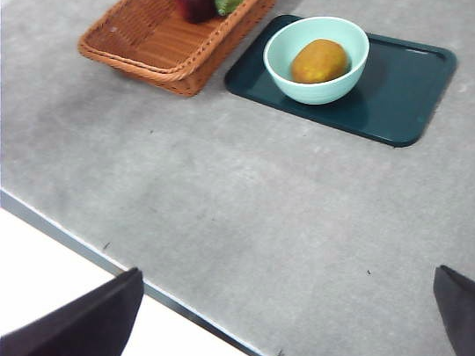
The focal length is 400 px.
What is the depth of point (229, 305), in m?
0.367
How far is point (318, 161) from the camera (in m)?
0.443
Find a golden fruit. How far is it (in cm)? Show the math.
Position in the image: (319, 61)
Opposite edges: (290, 66), (347, 55)
Apparent size = √((347 − 290)² + (66 − 55)²) = 58 px
True size ≈ 6.8 cm
Distance from the camera = focal length × true size ÷ apparent size = 400 × 6.8 ÷ 58 = 46.9 cm
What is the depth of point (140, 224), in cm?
42.8
